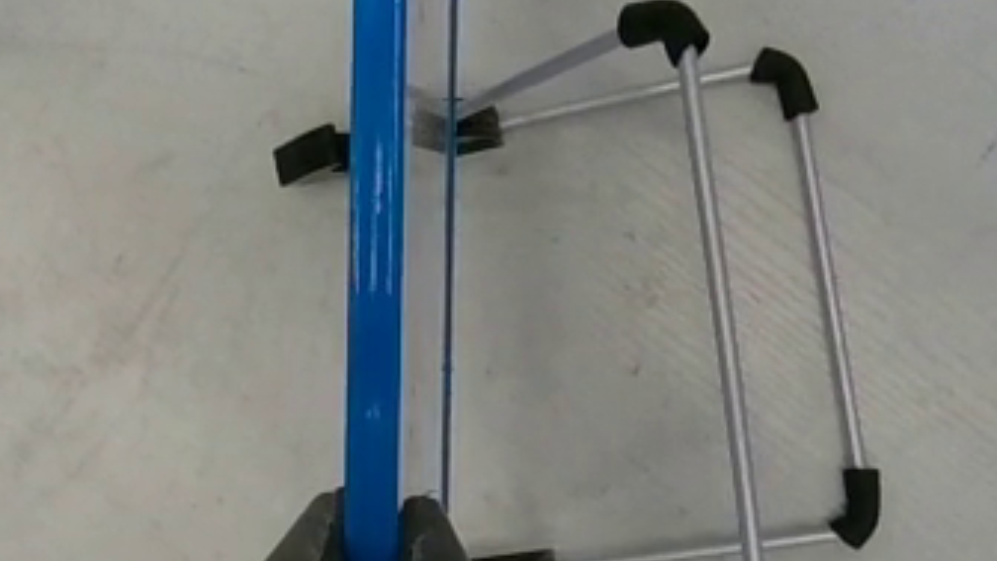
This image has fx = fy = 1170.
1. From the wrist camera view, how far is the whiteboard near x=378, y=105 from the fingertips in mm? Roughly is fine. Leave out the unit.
53
